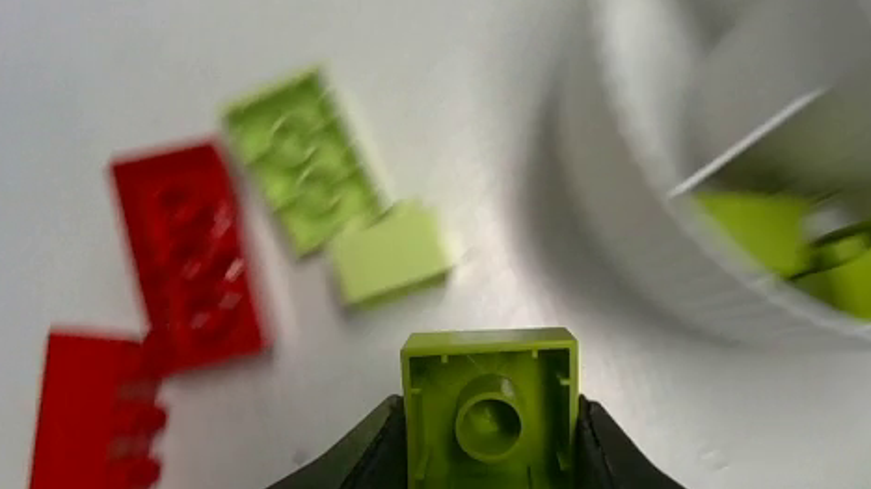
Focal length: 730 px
[request] After a 180-degree roll of the camera about its lens axis, is the lime green lego @ 492,395 pictured to the right or left of the red studded plastic brick @ 177,196?
[a] left
[b] right
[reply] [a]
[request] If the centre marker had to be moved to sit on the red studded plastic brick @ 177,196, should the marker go left or right?
[a] left
[b] right
[reply] [a]
[request] Taking image rows numbered from the top, is the row of the red studded plastic brick @ 177,196 minus the row of the lime green lego @ 492,395 positive or negative?
[a] positive
[b] negative
[reply] [b]
[request] A graduated filter darkens the photo progressively toward its top edge. Which of the red studded plastic brick @ 177,196 or the lime green lego @ 492,395 gets darkened more?
[a] the red studded plastic brick
[b] the lime green lego
[reply] [a]
[request] If a depth image from this camera shows near things brighter, would the red studded plastic brick @ 177,196 appear darker than the lime green lego @ 492,395?
[a] no
[b] yes
[reply] [b]
